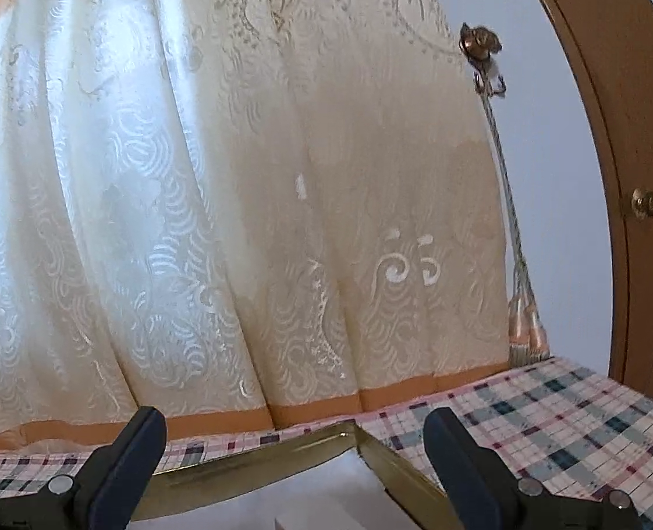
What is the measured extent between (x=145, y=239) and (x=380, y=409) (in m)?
0.309

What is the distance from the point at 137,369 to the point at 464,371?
0.382 m

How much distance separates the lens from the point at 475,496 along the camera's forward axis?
65mm

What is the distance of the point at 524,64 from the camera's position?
456mm

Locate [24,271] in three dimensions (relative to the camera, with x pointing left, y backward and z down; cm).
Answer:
(34.5, -30.4, -0.6)

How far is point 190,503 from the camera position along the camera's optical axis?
0.730 feet

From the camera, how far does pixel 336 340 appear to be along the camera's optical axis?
0.366 metres

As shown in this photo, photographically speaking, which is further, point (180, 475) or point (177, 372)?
point (177, 372)

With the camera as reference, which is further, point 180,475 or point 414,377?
point 414,377

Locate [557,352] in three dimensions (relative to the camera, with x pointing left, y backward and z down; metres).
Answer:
(-0.368, -0.467, 0.123)

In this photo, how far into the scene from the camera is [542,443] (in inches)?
9.91

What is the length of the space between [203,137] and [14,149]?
0.239m

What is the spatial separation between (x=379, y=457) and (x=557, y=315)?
0.406 metres

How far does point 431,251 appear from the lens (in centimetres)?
36.5

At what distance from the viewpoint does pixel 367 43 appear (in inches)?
12.86

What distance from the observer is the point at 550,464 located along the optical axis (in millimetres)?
220

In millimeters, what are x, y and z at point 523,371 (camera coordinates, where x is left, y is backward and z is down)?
(-259, -398, 128)

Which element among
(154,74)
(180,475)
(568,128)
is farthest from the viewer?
(568,128)

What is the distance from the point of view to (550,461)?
223 mm

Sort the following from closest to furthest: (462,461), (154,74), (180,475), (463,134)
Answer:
(462,461) < (180,475) < (154,74) < (463,134)

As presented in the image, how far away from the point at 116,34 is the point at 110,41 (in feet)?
0.033

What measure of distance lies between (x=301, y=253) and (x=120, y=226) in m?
0.186

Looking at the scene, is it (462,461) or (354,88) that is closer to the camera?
(462,461)
